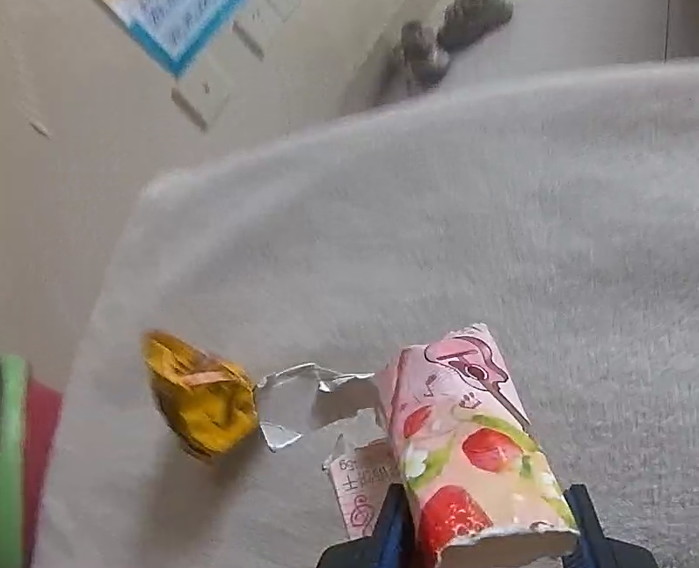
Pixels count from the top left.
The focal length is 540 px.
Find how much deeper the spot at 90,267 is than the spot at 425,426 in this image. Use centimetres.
59.0
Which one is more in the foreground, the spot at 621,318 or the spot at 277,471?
spot at 621,318
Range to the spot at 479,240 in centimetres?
22.5
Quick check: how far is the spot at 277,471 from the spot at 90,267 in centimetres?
58.7
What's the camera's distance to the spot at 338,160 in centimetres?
30.7
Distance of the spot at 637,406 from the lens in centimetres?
15.5
